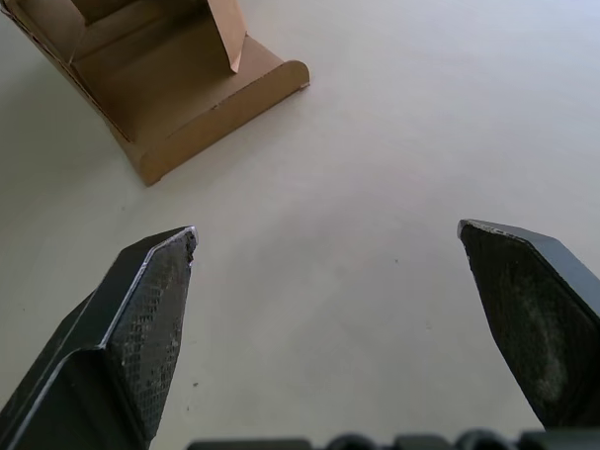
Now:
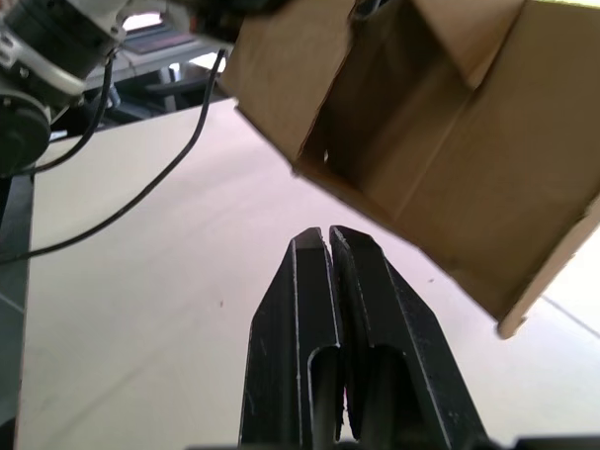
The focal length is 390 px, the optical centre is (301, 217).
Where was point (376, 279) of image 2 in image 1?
on the gripper
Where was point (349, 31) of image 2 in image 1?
moved
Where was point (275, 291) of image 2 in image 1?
on the gripper
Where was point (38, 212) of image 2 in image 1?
out of view
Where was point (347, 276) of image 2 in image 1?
on the gripper
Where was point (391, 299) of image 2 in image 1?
on the gripper
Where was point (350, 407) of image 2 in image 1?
on the gripper
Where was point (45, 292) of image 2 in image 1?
out of view
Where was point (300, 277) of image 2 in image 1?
on the gripper
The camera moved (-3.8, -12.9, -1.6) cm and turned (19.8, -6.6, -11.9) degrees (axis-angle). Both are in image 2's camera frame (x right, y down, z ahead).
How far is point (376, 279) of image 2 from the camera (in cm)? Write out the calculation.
In image 1: it moves with the camera, so can't triangulate
Estimated depth ≈ 7.2 cm
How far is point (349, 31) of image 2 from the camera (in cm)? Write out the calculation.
In image 1: it moved, so can't triangulate
Estimated depth ≈ 10.8 cm
